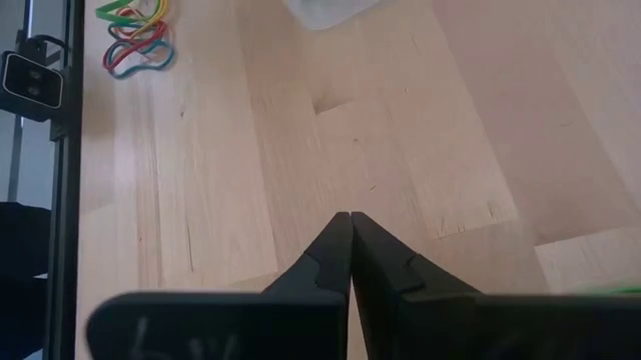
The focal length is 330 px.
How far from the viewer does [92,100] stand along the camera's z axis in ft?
1.033

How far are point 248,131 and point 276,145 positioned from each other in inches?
1.08

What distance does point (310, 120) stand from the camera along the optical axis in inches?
8.75

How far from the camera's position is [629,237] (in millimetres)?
148

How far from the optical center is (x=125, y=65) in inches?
12.16

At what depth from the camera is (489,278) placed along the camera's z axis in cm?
16.3

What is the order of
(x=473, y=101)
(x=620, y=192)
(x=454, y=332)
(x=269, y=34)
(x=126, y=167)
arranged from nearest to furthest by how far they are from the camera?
(x=454, y=332)
(x=620, y=192)
(x=473, y=101)
(x=269, y=34)
(x=126, y=167)

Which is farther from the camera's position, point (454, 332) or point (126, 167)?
point (126, 167)

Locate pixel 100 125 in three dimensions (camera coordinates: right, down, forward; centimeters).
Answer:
(-20.3, -5.0, 30.1)

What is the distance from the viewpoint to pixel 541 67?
178mm

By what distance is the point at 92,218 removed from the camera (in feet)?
0.904

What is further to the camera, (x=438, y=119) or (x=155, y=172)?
(x=155, y=172)

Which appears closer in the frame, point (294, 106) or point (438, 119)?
point (438, 119)

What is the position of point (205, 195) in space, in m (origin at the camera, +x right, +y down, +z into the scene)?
(-0.083, 0.012, 0.238)

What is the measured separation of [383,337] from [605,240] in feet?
0.469

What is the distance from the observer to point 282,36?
0.249 m

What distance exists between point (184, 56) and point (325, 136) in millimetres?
159

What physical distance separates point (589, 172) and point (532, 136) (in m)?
0.031

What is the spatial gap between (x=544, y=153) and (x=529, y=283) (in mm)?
67

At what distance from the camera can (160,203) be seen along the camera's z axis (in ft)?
0.827

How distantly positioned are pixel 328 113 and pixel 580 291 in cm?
16.5

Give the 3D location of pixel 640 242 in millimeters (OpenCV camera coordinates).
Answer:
(145, 29, 146)

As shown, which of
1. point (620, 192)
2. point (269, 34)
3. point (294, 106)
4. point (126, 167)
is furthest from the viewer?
point (126, 167)
